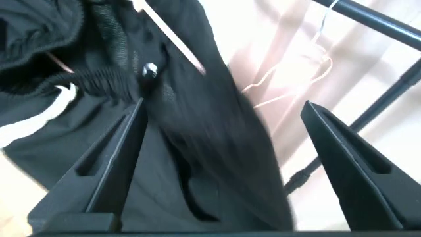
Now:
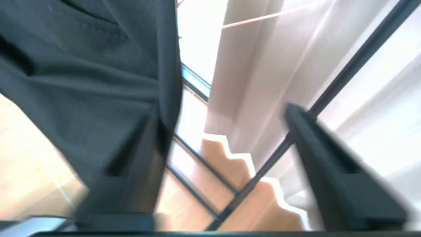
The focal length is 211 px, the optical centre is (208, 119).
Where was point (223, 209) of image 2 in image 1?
out of view
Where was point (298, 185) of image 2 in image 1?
hidden
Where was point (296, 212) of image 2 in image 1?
out of view
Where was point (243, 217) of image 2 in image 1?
out of view
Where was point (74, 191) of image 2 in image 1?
out of view
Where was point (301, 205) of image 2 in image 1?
out of view
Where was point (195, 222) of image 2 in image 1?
out of view
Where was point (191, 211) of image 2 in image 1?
out of view
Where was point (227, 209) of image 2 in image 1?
out of view
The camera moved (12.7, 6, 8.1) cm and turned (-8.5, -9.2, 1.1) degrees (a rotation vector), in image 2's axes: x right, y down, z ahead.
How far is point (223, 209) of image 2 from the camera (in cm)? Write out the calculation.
Match in image 1: out of view, so can't triangulate
Depth by eye: about 105.8 cm
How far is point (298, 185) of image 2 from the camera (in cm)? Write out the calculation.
Match in image 1: hidden, so can't triangulate
Depth by eye: about 99.2 cm
